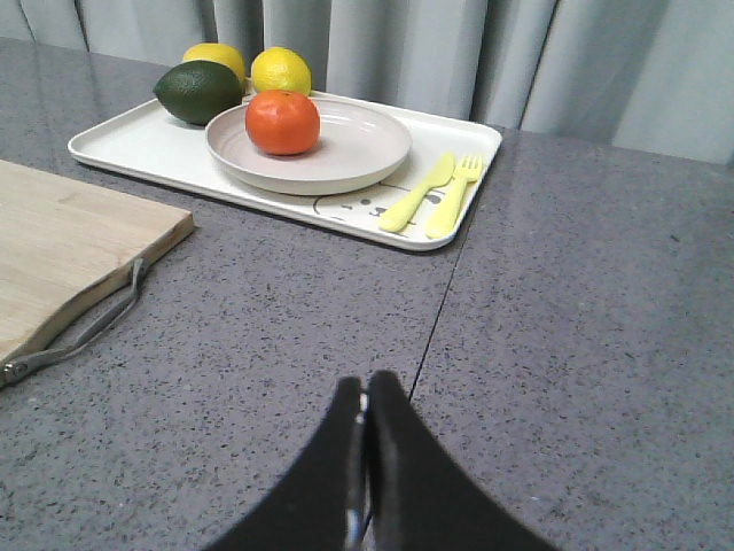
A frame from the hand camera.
Question: is the spot at (353, 319) closer than 20 centimetres to the camera
Answer: no

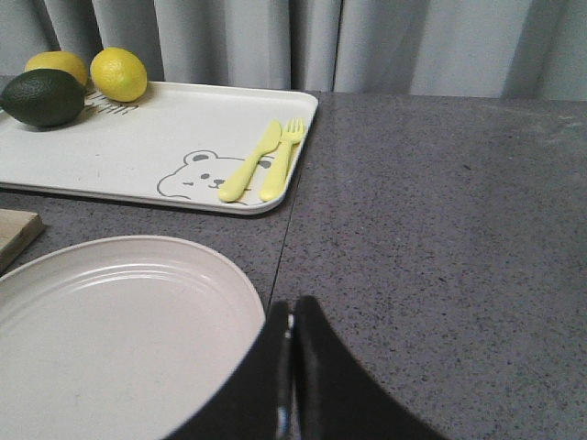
Question: is the spot at (78, 60) closer than 100 centimetres to the camera
Answer: yes

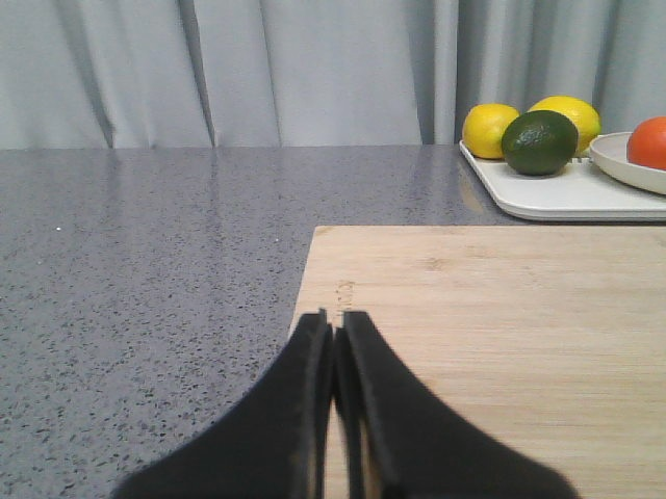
Question: is the spot at (356, 282) closer than 20 centimetres to the camera
Answer: no

